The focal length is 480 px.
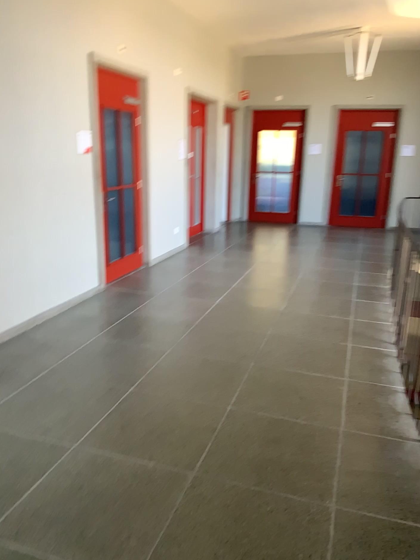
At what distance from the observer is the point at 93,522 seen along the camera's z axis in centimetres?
207

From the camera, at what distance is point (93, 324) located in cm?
437

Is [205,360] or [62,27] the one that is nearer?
[205,360]

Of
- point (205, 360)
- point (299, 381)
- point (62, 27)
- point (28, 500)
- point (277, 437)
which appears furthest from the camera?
point (62, 27)

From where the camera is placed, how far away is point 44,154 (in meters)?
4.16

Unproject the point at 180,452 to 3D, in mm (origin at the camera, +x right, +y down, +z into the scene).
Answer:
(-155, 925, 2566)

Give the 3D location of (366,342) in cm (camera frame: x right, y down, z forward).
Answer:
(133, 53, 406)

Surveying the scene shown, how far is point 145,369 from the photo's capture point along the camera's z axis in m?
3.50

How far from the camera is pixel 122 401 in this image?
3.05m

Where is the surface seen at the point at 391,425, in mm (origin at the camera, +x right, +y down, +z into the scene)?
(1076, 864, 2839)

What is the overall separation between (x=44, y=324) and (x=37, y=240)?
770mm

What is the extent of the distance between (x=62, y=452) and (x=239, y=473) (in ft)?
3.07

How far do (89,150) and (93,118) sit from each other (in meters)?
0.32

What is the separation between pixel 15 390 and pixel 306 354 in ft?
7.10

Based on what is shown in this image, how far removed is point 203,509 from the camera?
7.14 feet

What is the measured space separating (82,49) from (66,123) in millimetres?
731

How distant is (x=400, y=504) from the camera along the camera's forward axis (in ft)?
7.32

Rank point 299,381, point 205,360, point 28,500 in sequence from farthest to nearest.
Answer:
point 205,360 > point 299,381 > point 28,500

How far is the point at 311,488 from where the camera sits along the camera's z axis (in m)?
2.31

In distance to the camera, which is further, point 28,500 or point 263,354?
point 263,354

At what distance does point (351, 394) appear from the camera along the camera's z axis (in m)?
3.19

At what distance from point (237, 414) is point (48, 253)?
2.46 m
